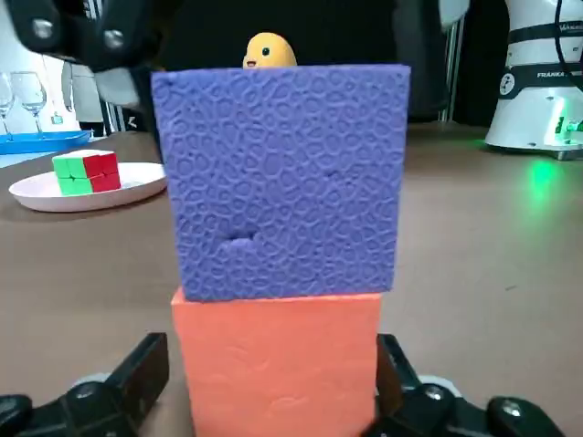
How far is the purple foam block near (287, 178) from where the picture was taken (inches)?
Around 3.5 inches

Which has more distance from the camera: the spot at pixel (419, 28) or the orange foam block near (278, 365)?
The spot at pixel (419, 28)

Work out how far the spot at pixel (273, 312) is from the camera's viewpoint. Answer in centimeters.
Around 10.2 centimeters

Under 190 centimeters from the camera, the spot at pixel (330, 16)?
Yes

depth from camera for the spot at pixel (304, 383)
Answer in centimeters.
Around 11.1 centimeters

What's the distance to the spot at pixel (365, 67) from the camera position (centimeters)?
Around 8.2 centimeters

